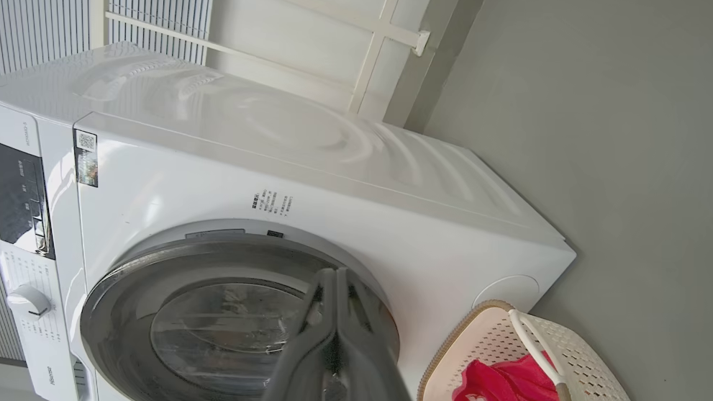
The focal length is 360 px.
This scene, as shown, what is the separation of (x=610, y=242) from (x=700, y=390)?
225 mm

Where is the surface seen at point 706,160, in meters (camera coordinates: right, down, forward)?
(0.432, -0.048, 0.469)

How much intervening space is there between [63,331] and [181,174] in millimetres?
331

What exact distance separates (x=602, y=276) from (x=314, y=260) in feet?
1.439

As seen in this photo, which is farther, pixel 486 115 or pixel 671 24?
pixel 486 115

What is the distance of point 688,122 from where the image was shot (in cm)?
50.7

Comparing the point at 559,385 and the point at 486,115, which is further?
the point at 486,115

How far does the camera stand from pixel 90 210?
1.377ft

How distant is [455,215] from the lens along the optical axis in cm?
52.2

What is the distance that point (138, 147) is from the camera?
404mm

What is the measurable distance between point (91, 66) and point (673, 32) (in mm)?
891

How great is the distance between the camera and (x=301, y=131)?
0.626m

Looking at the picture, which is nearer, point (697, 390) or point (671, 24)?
point (697, 390)

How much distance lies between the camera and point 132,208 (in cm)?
42.6

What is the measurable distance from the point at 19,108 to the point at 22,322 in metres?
0.328

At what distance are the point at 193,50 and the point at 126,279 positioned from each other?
91.9 cm

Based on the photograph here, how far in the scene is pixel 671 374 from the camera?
41.9cm

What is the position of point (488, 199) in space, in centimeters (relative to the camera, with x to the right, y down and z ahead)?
(22.8, 0.1, 64.6)

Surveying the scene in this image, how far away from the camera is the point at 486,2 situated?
46.04 inches

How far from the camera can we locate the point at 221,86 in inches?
27.17

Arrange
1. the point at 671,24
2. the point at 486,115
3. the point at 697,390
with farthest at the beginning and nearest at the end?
the point at 486,115
the point at 671,24
the point at 697,390

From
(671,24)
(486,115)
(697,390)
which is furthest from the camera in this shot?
(486,115)

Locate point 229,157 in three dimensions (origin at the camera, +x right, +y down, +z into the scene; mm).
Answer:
(-161, -54, 444)
